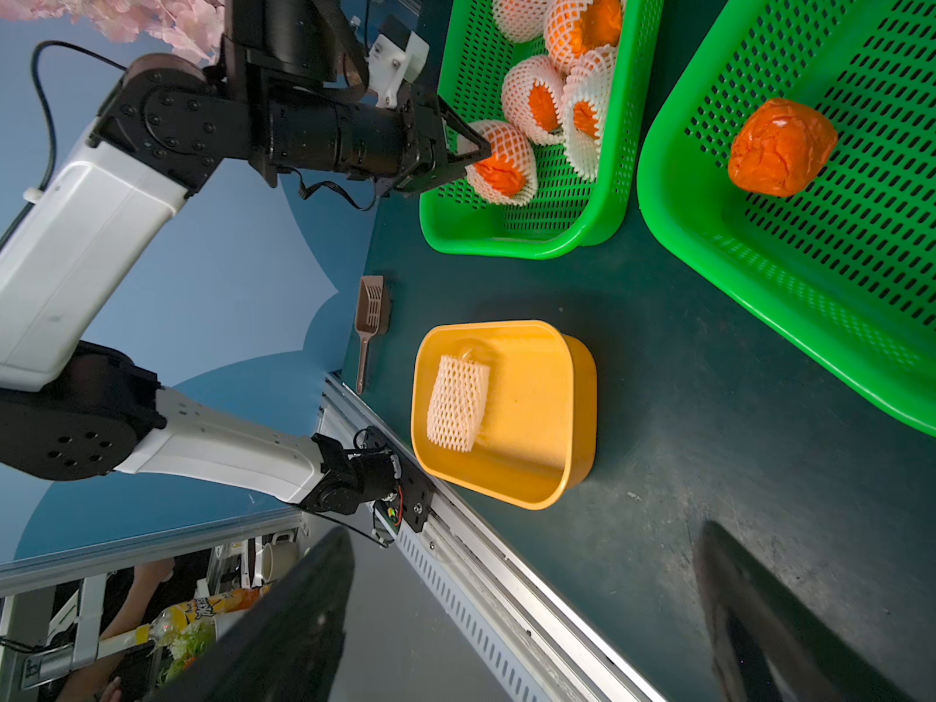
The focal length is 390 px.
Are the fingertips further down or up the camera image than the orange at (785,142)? In the camera image, the fingertips appear further down.
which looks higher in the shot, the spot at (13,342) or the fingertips In the shot, the spot at (13,342) appears higher than the fingertips.
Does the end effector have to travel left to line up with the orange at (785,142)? no
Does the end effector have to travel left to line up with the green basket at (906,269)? no
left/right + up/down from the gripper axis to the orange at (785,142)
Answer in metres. Go 0.174 m to the right and 0.075 m up.
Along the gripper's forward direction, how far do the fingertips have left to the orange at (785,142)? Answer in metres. 0.219 m or so.
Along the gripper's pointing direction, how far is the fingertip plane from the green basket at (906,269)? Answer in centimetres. 18.4 cm in the pointing direction.
